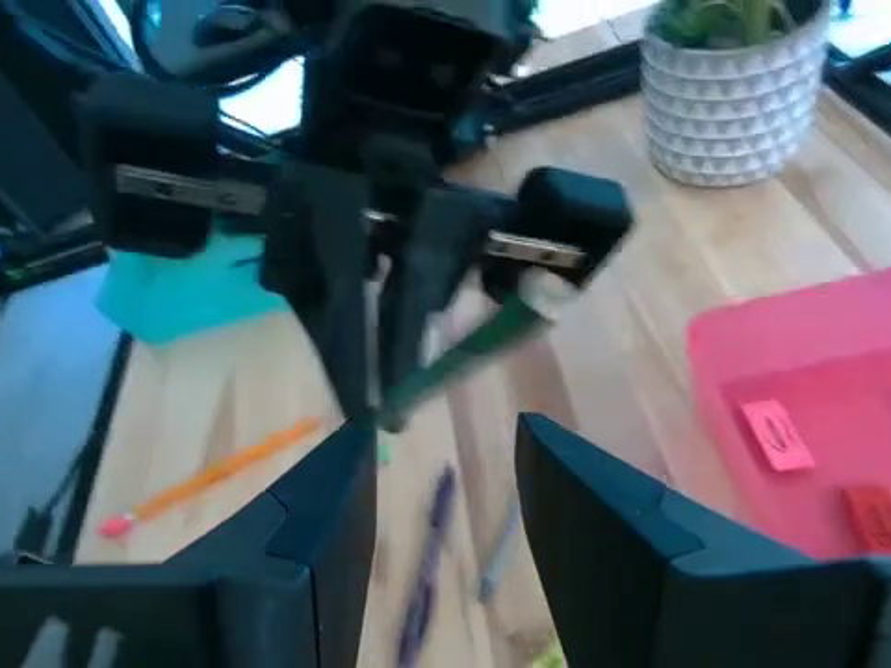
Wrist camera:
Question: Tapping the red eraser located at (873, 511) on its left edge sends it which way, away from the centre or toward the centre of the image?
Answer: away from the centre

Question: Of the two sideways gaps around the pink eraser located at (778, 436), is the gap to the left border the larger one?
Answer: yes

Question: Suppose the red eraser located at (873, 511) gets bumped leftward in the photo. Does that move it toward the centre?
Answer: yes

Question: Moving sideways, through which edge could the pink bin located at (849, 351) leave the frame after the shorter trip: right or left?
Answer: right

